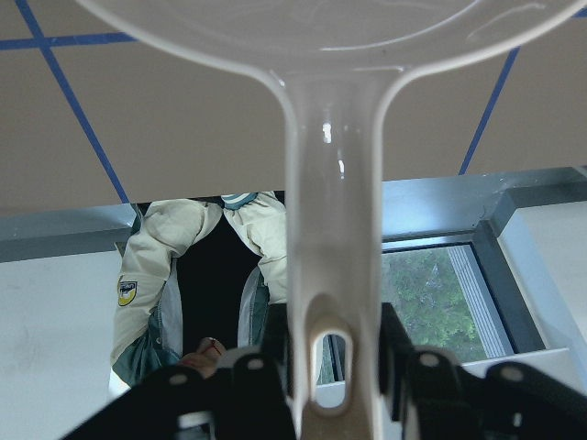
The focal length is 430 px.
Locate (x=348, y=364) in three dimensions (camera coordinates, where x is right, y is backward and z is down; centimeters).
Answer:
(1.6, -14.6, 5.0)

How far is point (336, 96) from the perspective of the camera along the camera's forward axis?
0.470 ft

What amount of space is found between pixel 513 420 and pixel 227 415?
66 millimetres

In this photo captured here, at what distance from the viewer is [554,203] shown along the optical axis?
173.1 cm

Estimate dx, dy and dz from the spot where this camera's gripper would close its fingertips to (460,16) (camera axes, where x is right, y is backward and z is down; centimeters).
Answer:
(5.2, -1.1, -11.9)

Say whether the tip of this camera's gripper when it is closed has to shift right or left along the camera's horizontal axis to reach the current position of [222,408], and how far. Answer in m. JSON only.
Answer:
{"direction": "left", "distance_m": 0.030}

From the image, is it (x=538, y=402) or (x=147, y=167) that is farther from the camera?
(x=147, y=167)

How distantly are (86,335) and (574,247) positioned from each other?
1.79 m

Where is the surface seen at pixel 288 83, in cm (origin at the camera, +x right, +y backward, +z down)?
(-0.4, -14.3, -4.5)

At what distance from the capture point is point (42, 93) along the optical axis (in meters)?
0.43

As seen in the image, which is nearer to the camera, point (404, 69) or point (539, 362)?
point (404, 69)

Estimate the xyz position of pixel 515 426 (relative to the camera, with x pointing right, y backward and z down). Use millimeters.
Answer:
(50, -100, 49)

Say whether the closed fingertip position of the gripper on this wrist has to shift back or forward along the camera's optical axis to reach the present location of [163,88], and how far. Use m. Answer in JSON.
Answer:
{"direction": "forward", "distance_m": 0.280}

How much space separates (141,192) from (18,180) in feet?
0.46

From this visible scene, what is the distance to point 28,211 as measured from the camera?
562 mm

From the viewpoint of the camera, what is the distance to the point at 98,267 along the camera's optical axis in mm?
1607

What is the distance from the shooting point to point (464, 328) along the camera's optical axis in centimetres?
187.0

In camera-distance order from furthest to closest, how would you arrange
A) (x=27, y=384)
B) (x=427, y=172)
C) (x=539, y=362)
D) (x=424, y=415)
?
(x=27, y=384) > (x=539, y=362) > (x=427, y=172) > (x=424, y=415)

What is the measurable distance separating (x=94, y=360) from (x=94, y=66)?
131.2cm

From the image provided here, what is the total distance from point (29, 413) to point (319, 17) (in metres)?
1.65

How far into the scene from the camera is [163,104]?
0.46 metres

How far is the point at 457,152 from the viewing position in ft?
1.86

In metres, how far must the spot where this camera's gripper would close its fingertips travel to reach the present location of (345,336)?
0.02

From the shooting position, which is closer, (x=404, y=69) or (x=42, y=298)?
(x=404, y=69)

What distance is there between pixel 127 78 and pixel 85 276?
1378 mm

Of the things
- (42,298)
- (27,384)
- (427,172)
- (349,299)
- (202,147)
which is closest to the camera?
(349,299)

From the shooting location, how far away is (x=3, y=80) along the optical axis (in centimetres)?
41.1
